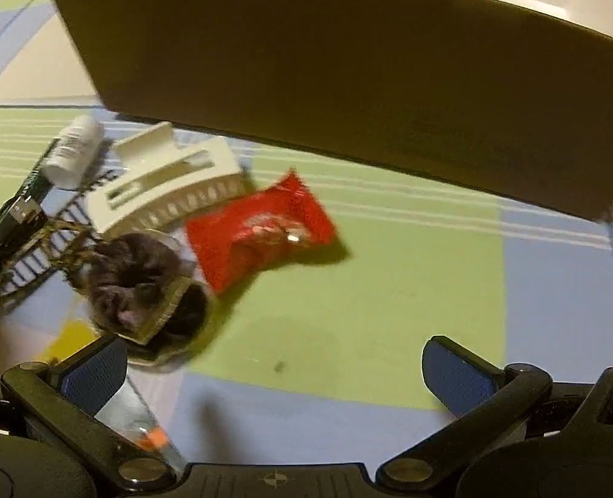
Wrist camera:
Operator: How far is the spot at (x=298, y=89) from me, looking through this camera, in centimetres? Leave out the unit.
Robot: 22.8
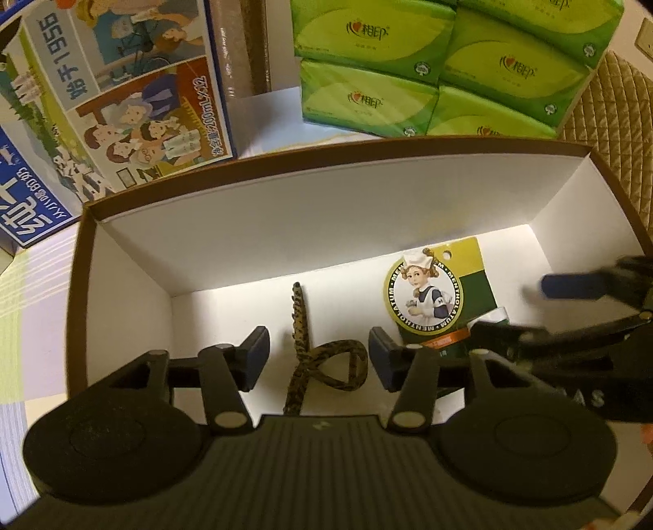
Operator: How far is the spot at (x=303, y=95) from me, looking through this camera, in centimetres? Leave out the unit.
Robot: 27.5
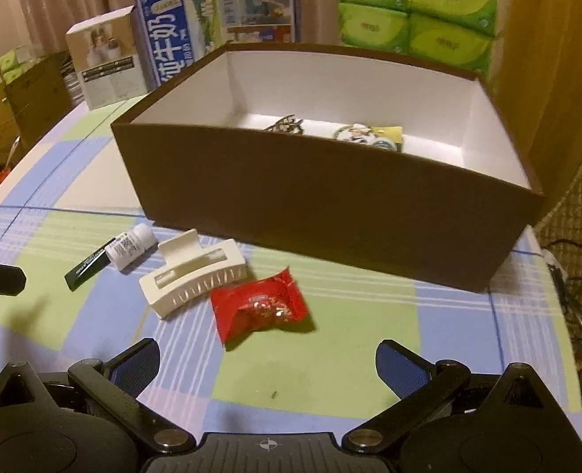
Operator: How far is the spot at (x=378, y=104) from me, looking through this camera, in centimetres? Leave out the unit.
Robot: 41.0
